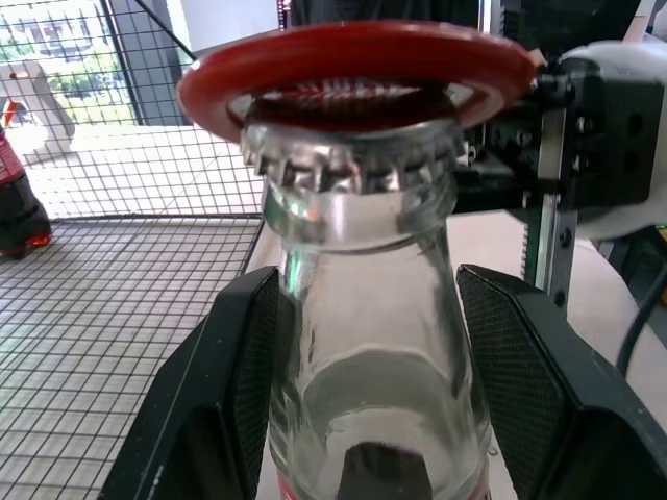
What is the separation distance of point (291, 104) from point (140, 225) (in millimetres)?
362

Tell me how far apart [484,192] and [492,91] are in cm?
6.5

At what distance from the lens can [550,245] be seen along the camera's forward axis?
0.121 m

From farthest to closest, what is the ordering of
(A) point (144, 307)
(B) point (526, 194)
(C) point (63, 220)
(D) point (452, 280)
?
(C) point (63, 220) → (A) point (144, 307) → (B) point (526, 194) → (D) point (452, 280)

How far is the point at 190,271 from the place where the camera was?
0.320 m

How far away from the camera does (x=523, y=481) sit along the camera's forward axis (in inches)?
2.75

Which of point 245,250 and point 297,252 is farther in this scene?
point 245,250

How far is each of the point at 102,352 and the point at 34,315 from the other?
0.076 metres

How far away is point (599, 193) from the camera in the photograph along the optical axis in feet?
0.391

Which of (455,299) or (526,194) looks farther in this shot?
(526,194)

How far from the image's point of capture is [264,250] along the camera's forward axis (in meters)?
0.337

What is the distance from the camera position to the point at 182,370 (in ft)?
0.212

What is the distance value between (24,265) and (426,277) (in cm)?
38.2

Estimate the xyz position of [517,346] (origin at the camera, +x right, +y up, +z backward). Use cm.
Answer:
(3.1, -1.6, -7.0)

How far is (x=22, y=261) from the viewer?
344 millimetres

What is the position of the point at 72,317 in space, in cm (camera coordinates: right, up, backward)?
(-18.1, -4.5, -28.1)

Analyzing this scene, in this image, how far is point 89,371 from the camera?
24.0 cm
